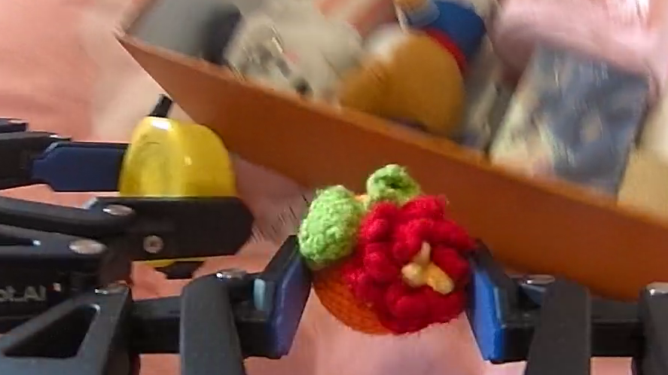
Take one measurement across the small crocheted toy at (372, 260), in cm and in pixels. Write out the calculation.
Actual span ≈ 3.7 cm
Endpoints: (314, 283), (461, 227)
Apparent span = sqrt((461 - 314)^2 + (283 - 227)^2) = 157 px
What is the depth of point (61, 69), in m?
0.308
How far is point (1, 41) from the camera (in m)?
0.292
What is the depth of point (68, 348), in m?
0.073
